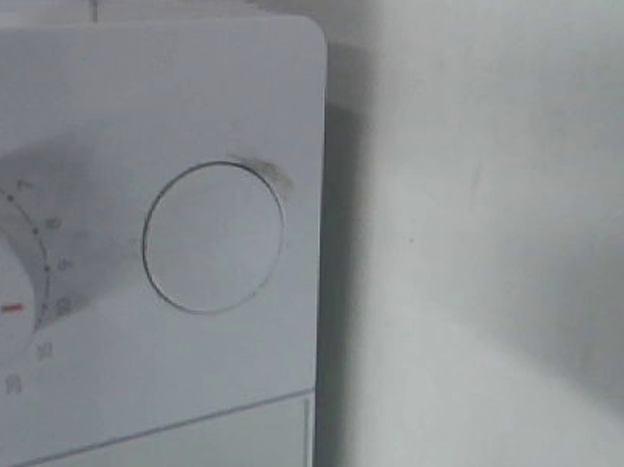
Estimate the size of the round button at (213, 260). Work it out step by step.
Real size ≈ 3.5 cm
Opposite edges: (213, 162), (213, 314)
Size in pixels = 314 − 162 = 152 px
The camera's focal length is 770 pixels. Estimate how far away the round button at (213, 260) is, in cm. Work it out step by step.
Depth = focal length × real size / size in pixels = 770 × 3.5 / 152 = 17.7 cm
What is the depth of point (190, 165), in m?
0.166
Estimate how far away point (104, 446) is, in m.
0.184
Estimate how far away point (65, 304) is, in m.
0.166
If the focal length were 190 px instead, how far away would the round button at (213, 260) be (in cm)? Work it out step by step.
Depth = focal length × real size / size in pixels = 190 × 3.5 / 152 = 4.4 cm
